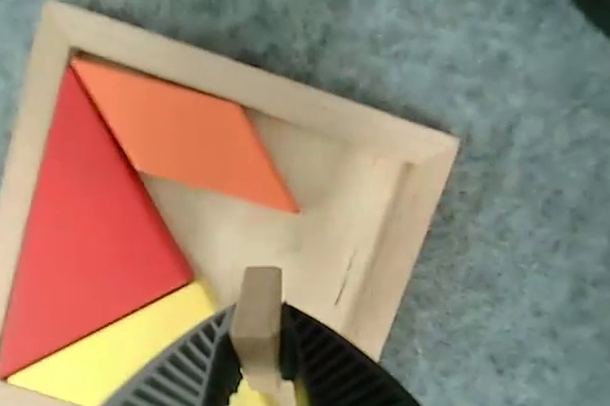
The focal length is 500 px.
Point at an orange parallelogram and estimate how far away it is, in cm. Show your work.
Location: (187, 136)
Edges: (170, 179), (197, 92)
Apparent size = √((197 − 170)² + (179 − 92)²) = 91 px
Actual size ≈ 2.5 cm
Depth = focal length × actual size ÷ apparent size = 500 × 2.5 ÷ 91 = 13.7 cm
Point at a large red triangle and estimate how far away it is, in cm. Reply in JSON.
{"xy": [77, 231], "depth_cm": 14.4}
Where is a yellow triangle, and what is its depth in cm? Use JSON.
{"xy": [132, 357], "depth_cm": 15.1}
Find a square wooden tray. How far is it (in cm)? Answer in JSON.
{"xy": [246, 86], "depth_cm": 13.6}
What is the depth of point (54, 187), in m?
0.142
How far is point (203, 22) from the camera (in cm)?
14.2
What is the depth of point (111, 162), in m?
0.140
